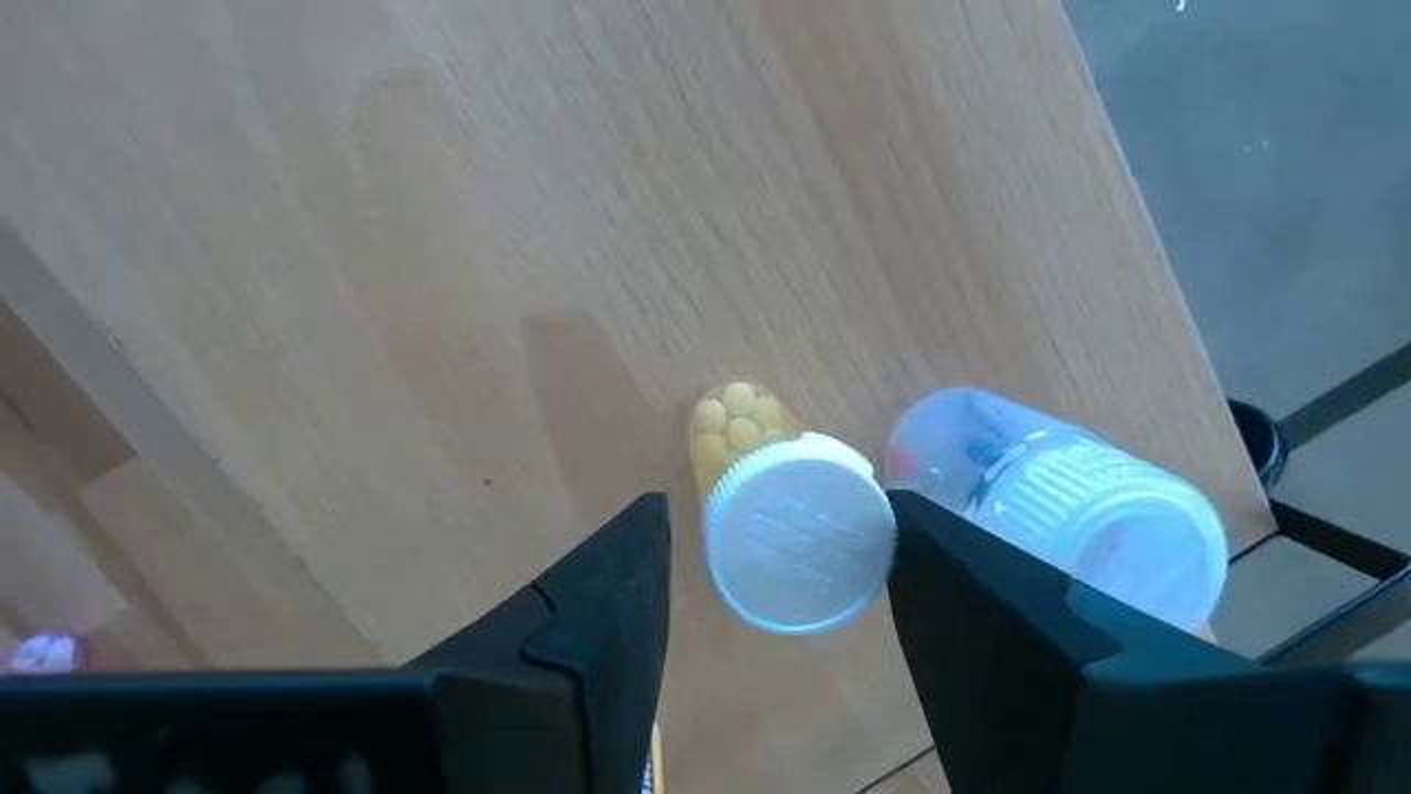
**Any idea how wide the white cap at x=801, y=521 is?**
approximately 1.0 inches

